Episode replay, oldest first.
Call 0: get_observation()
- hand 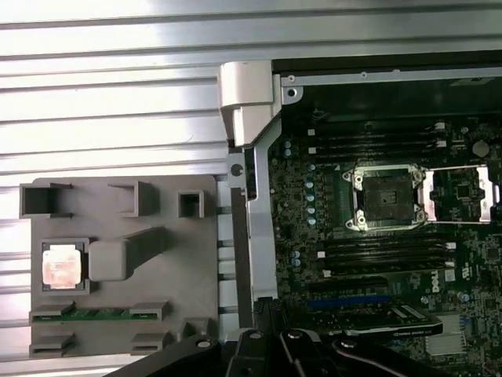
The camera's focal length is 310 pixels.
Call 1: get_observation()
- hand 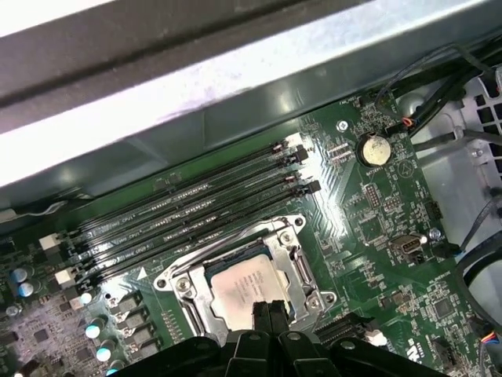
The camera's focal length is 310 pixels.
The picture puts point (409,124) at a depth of 0.195 m.
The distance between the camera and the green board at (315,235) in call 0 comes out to 0.357 m.
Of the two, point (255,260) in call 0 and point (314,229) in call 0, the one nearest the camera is point (255,260) in call 0.
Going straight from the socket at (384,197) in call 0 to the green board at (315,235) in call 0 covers 0.092 m.
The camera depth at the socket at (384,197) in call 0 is 0.358 m.
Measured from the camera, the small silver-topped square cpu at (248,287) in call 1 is 0.193 m away.
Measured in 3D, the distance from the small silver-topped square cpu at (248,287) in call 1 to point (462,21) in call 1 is 0.174 m.
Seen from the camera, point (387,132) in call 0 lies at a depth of 0.361 m.
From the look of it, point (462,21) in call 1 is 0.136 m from the camera.
